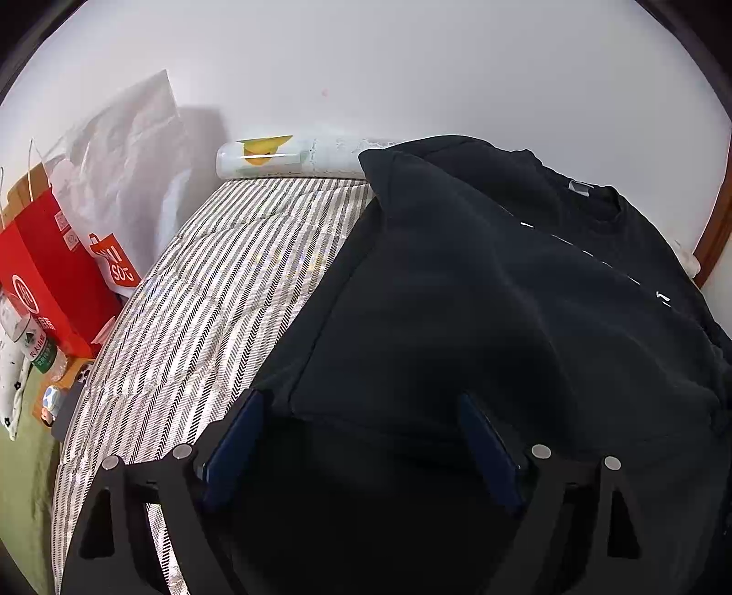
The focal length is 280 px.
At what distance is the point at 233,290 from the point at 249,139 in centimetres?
20.9

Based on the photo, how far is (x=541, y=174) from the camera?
24.4cm

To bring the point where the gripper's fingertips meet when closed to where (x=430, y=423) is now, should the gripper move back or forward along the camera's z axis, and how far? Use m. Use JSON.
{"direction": "back", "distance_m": 0.025}

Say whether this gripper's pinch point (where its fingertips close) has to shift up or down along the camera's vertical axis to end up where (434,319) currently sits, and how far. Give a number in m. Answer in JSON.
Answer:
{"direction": "up", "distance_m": 0.032}

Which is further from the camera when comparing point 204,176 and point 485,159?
point 204,176

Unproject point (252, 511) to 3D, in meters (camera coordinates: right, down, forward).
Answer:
(-0.046, 0.085, 0.091)

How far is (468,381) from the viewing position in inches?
4.69

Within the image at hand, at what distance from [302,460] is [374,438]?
32mm

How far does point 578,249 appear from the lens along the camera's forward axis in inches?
7.51

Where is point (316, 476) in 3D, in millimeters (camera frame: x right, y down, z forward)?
(-18, 68, 102)

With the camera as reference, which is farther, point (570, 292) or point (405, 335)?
point (570, 292)

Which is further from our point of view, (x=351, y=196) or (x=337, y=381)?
(x=351, y=196)

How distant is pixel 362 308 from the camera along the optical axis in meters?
0.143

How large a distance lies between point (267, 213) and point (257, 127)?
5.92 inches

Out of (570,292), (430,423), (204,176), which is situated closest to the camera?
(430,423)

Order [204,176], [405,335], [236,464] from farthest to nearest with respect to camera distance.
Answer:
[204,176] → [405,335] → [236,464]

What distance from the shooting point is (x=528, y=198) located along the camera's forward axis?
24.0 cm

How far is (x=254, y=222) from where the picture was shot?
227mm

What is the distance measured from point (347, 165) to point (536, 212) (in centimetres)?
20.6

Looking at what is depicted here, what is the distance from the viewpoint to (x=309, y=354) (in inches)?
5.03

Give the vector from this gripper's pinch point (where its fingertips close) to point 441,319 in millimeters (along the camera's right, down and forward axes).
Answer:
(41, -32, 5)

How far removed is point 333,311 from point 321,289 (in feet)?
0.073

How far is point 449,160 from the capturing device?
0.237 m

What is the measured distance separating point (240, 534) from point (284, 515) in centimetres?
2.4

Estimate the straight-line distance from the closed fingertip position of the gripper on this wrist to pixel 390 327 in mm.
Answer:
32

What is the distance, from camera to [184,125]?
22.8 centimetres

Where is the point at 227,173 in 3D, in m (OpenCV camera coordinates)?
(-0.149, -0.157, 0.263)
